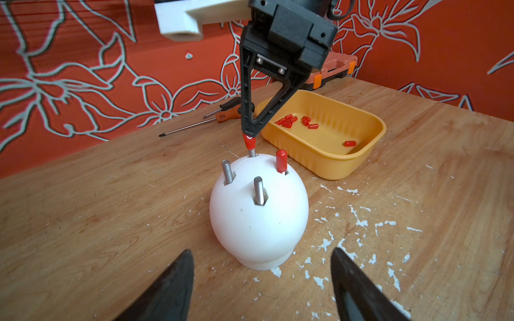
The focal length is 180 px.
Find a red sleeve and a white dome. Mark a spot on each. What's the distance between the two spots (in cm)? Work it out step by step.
Red sleeve: at (281, 161), depth ≈ 19.0 cm
White dome: at (258, 211), depth ≈ 17.3 cm
Difference across the image ≈ 5.1 cm
Depth difference = 19.0 - 17.3 = 1.7 cm
Total distance = √(difference across the image² + depth difference²) = √(5.1² + 1.7²) = 5.4 cm
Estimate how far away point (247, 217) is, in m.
0.17
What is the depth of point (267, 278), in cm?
21.8
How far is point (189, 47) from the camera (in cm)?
50.7
